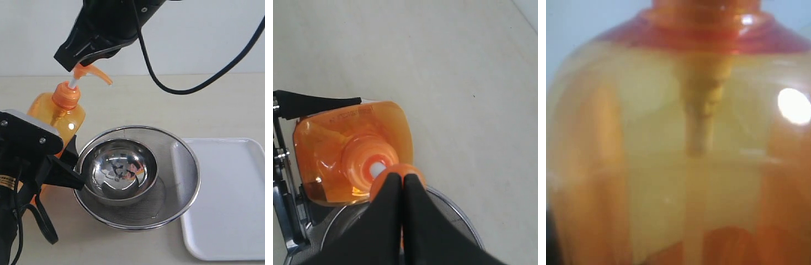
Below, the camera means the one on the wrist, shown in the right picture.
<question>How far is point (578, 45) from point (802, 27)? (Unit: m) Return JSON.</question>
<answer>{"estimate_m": 0.402}</answer>
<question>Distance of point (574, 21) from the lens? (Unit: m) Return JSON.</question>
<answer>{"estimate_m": 0.429}</answer>
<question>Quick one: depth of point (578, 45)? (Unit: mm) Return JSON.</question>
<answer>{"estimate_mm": 450}</answer>
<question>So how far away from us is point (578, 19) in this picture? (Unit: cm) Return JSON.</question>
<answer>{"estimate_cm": 42.8}</answer>
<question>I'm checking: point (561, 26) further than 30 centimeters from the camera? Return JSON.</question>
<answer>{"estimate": true}</answer>
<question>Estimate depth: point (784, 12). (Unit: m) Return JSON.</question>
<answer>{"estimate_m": 0.474}</answer>
